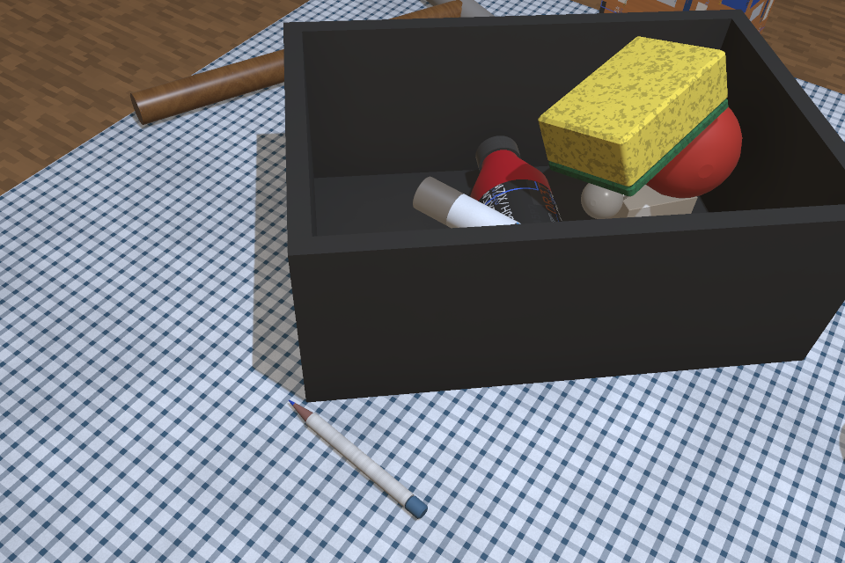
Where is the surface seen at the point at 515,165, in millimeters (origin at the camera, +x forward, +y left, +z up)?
(496, -59, 74)

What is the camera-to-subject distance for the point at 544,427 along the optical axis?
434 millimetres

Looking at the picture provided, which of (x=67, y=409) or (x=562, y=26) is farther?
(x=562, y=26)

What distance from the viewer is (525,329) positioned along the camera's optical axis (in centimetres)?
41.3

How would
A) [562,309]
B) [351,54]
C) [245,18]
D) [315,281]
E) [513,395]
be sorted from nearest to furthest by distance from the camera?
[315,281] → [562,309] → [513,395] → [351,54] → [245,18]

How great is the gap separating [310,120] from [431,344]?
0.197m

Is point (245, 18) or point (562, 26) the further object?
point (245, 18)

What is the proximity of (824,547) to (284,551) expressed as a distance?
0.890 feet

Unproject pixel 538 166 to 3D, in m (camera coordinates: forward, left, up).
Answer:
(0.580, -0.086, 0.086)

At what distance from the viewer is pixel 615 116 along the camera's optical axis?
41.1 centimetres

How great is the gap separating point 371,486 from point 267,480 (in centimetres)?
5.5

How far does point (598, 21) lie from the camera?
0.496 meters

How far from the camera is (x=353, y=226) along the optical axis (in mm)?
529

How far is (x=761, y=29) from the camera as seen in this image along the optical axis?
57.5 centimetres

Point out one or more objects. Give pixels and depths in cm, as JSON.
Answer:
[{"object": "pen", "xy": [363, 462], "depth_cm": 40.5}, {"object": "sponge", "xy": [635, 113], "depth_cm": 40.8}]

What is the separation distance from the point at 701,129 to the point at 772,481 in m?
0.197

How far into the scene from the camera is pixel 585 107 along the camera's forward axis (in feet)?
1.397

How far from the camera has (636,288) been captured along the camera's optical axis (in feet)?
1.309
